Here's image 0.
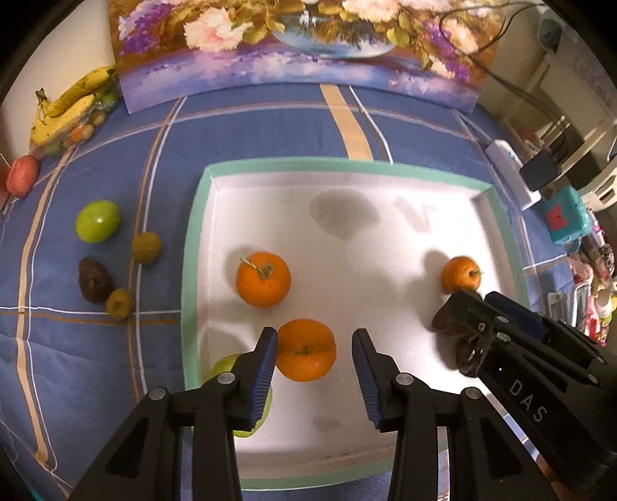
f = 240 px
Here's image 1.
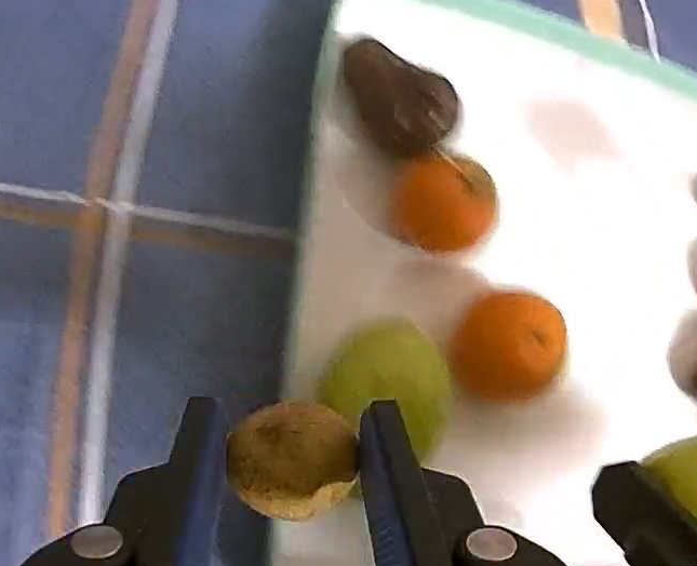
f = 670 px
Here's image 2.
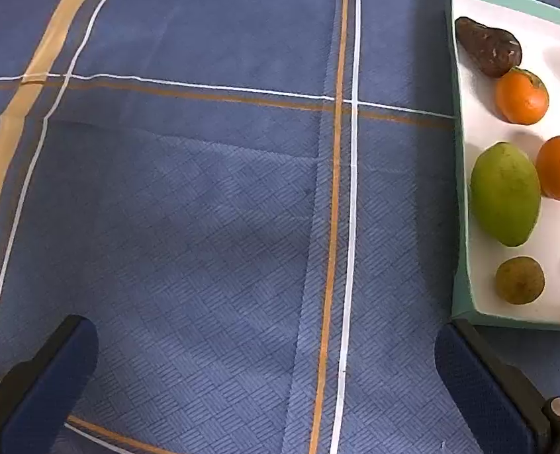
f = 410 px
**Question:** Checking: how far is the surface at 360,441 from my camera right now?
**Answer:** approx. 17.1 cm

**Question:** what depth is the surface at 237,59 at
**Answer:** approx. 24.5 cm

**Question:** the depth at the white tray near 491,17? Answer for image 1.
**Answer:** approx. 25.5 cm

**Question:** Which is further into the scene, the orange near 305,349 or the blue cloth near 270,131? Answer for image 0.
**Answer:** the blue cloth

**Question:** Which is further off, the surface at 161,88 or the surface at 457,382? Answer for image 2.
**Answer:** the surface at 161,88

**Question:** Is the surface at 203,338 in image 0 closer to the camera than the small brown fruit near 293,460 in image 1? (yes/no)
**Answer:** no

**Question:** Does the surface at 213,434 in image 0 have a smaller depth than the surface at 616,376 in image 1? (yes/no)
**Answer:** yes

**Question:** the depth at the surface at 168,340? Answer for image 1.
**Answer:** approx. 20.0 cm

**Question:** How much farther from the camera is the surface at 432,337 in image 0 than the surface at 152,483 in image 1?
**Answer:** 7.7 cm

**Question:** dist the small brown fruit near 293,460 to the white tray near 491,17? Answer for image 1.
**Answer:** approx. 20.8 cm

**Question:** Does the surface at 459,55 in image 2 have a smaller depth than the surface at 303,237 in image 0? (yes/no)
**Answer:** no

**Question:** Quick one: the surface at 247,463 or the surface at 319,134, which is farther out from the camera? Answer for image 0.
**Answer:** the surface at 319,134

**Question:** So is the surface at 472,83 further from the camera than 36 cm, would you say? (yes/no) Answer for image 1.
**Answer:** no

